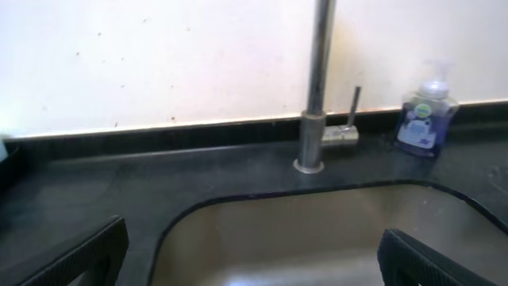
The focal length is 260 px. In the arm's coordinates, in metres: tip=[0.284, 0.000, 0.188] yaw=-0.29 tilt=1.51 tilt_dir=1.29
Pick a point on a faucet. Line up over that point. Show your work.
Faucet: at (318, 135)
Spot straight below the gripper: below the image
Gap right in the image ≈ 0.085 m
Gap up in the image ≈ 0.281 m
Image right, in the arm's axes = (cos(yaw), sin(yaw)) = (cos(-0.29), sin(-0.29)) = (0.958, -0.286)
Image up, in the arm's axes = (-sin(yaw), cos(yaw)) = (0.286, 0.958)
Move = gap right * image right + gap up * image up = 0.085 * (0.958, -0.286) + 0.281 * (0.286, 0.958) = (0.162, 0.245) m
Target = tip + move = (0.284, 0.000) + (0.162, 0.245) = (0.446, 0.245) m
Distance to move = sqrt(0.162^2 + 0.245^2) = 0.294 m
Lined up to begin with (within 0.02 m)? 0.294 >= 0.02, so no
